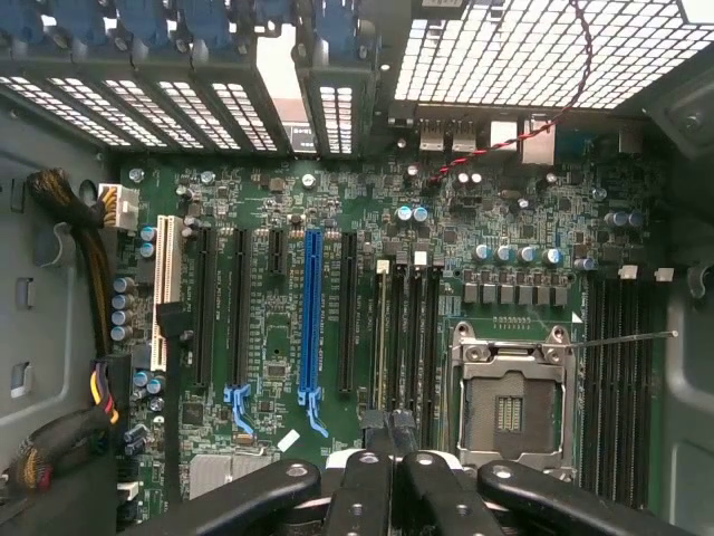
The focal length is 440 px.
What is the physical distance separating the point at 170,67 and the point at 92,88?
42mm

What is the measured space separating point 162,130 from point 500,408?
23.7cm

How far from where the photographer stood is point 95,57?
148mm

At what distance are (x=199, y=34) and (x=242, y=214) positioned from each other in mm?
126

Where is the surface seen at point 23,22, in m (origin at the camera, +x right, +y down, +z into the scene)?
(-0.107, -0.081, 0.141)

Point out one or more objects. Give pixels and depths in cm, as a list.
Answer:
- open processor socket (513, 408): 25.3 cm

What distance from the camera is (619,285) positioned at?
0.832 feet

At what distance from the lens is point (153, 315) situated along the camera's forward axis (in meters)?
0.238

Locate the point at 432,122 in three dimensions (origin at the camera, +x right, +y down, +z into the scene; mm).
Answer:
(42, -84, 243)

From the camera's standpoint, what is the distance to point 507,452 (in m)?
0.251

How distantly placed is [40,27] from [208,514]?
0.160 metres

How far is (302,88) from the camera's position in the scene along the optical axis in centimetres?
16.4

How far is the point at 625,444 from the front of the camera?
0.253 metres

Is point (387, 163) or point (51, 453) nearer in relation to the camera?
point (51, 453)

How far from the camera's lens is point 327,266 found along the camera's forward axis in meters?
0.257

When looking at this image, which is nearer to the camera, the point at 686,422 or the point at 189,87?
the point at 189,87

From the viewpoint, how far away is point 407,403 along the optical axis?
253mm

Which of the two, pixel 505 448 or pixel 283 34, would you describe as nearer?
pixel 283 34
